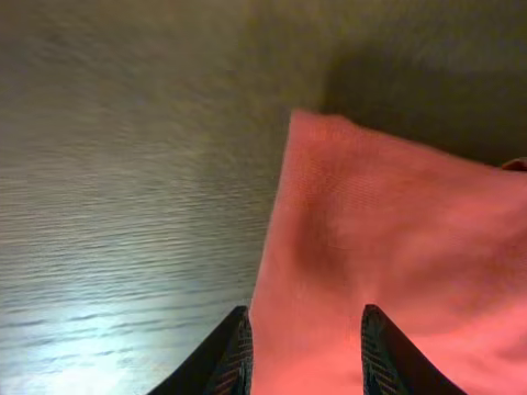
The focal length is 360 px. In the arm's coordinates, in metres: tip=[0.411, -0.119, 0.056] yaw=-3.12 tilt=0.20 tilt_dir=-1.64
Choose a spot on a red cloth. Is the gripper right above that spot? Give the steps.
Red cloth: at (502, 258)
Going straight down, the gripper lands at: (305, 240)
Gap right in the image ≈ 0.085 m
Gap up in the image ≈ -0.007 m
Image right, in the arm's axes = (cos(yaw), sin(yaw)) = (cos(-3.12), sin(-3.12)) = (-1.000, -0.022)
Image up, in the arm's axes = (-sin(yaw), cos(yaw)) = (0.022, -1.000)
Move = gap right × image right + gap up × image up = 0.085 × (-1.000, -0.022) + (-0.007) × (0.022, -1.000) = (-0.085, 0.005) m
New position = tip + move = (0.411, -0.119) + (-0.085, 0.005) = (0.326, -0.114) m
Distance to move = √((-0.085)² + 0.005²) = 0.085 m
Lined up (within 0.02 m)? 0.085 ≥ 0.02, so no
